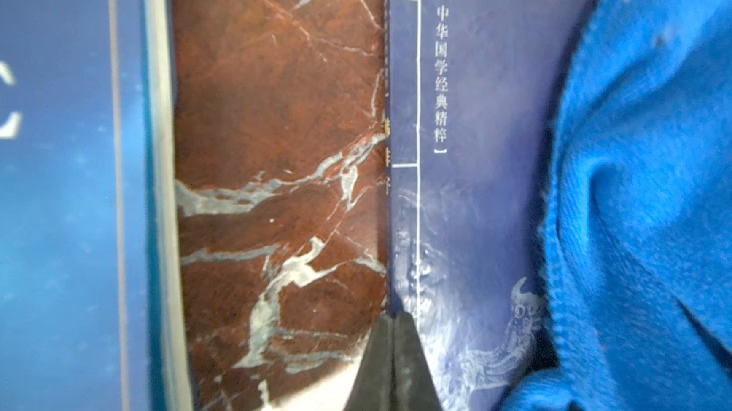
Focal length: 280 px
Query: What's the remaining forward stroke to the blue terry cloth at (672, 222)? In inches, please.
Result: Roughly 0.7 inches.
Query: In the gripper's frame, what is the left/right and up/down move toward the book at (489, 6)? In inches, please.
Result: You'd move 1.4 inches right and 3.6 inches up.
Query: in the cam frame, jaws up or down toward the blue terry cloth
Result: Up.
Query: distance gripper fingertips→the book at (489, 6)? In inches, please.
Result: It measures 4.3 inches.
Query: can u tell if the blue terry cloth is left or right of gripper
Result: From what I can see, right.
